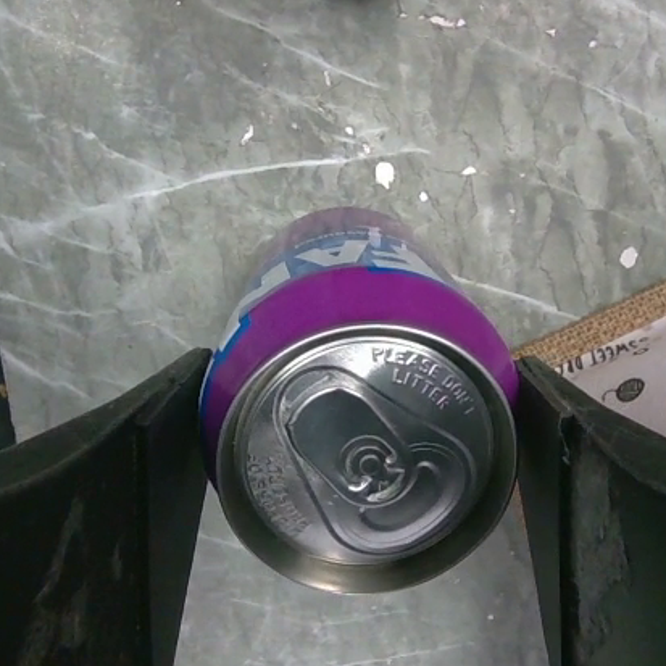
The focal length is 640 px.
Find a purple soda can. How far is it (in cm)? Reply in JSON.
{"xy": [360, 386], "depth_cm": 11.0}
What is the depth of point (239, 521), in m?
0.12
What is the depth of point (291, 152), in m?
0.21
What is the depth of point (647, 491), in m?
0.07
